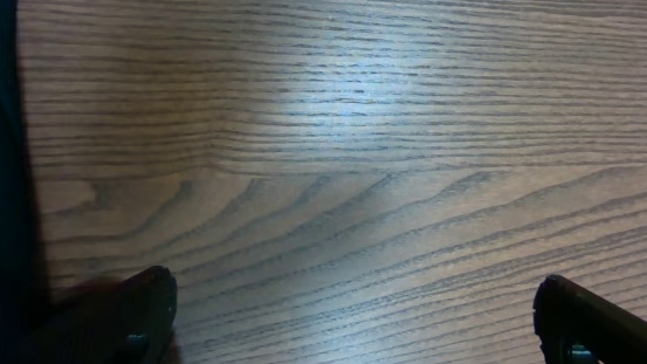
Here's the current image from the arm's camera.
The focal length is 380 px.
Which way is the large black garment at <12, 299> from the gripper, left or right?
Left, I think.
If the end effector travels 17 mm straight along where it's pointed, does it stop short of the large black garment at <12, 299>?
Yes.
